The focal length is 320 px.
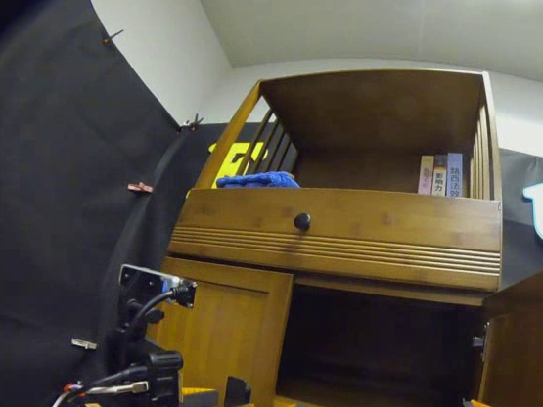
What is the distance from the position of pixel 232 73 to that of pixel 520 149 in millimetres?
2316

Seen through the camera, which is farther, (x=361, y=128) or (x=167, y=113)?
(x=167, y=113)

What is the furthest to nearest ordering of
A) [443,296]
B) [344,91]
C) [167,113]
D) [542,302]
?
1. [167,113]
2. [344,91]
3. [443,296]
4. [542,302]

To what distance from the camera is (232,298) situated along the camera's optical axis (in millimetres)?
470

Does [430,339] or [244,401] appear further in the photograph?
[430,339]

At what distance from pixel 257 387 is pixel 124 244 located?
1.00 metres

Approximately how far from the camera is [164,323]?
50.7 cm

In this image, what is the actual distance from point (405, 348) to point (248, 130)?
1144mm

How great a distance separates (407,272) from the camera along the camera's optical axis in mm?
364

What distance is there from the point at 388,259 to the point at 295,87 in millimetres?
656

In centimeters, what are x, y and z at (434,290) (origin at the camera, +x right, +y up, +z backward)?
(20.3, -12.2, -34.0)

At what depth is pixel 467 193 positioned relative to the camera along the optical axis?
609 millimetres

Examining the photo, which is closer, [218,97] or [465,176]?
[465,176]

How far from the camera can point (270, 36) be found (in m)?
2.17

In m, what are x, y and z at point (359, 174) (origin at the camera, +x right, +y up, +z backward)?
(0.264, 0.104, -0.939)

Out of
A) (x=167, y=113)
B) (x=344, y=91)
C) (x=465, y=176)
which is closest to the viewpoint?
(x=465, y=176)

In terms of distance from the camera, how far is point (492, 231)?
338mm

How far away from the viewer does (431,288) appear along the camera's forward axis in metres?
0.34

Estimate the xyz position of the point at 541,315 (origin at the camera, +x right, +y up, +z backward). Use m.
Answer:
(0.201, -0.091, -0.157)

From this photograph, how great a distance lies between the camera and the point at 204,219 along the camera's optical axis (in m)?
0.58

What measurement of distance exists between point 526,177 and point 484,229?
79.7cm

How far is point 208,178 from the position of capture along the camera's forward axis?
2.293 ft

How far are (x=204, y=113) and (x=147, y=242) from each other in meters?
1.37
